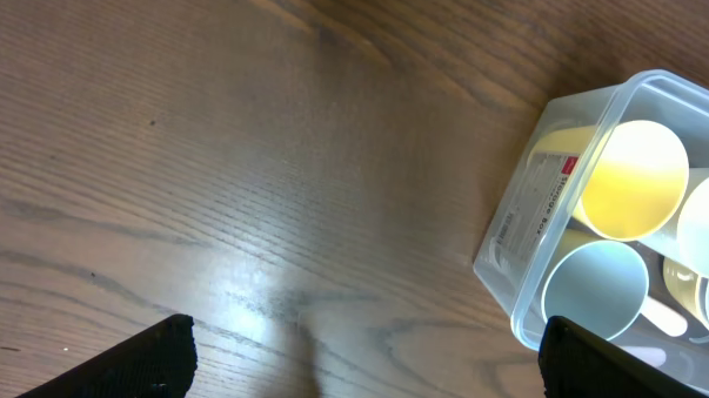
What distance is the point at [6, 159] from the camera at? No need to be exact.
The point at [6, 159] is at a depth of 279 mm.
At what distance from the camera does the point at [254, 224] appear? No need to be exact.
Measured from the camera, the point at [254, 224] is 306 mm away.
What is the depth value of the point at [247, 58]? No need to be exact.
In camera coordinates, the point at [247, 58] has a depth of 281 mm.
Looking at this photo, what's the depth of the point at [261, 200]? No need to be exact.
The camera sees the point at [261, 200] at a depth of 303 mm.
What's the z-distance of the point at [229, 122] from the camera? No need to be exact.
From where the picture was taken, the point at [229, 122] is about 289 mm away.
